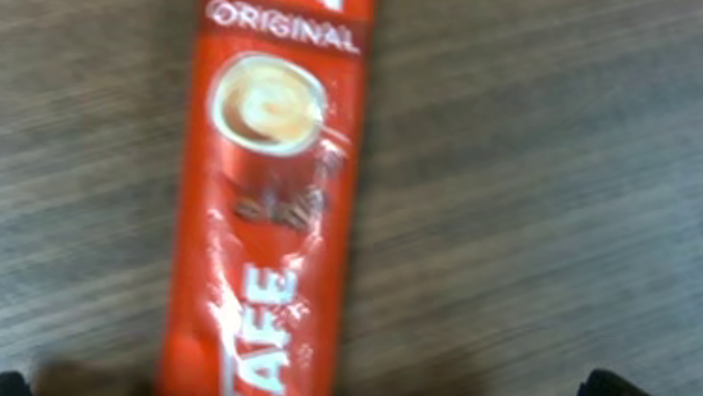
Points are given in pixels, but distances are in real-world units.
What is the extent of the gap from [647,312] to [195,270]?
0.09 m

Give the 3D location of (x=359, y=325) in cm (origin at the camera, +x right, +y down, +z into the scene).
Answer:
(0.1, 2.4, 11.4)

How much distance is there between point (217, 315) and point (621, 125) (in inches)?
3.50

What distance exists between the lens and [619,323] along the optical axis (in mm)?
124

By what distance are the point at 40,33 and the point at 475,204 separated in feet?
0.29

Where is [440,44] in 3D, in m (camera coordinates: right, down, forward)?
(0.017, -0.031, 0.122)

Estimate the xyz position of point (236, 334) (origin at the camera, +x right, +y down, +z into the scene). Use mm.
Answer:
(-19, 22, 99)

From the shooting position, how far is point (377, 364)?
0.11 meters

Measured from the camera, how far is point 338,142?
4.16 inches

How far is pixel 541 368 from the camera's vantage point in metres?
0.12

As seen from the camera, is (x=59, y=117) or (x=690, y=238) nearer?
(x=59, y=117)

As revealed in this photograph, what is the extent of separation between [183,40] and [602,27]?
8.5cm

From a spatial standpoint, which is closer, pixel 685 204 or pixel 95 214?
pixel 95 214

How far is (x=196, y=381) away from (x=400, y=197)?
0.163 ft

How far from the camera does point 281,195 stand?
0.10 m

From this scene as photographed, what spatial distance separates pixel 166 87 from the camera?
11.2cm

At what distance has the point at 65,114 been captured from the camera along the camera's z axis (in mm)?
108

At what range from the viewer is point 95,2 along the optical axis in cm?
11.1

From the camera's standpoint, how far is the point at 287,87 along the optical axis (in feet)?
0.34

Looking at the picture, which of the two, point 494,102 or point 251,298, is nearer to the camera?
point 251,298
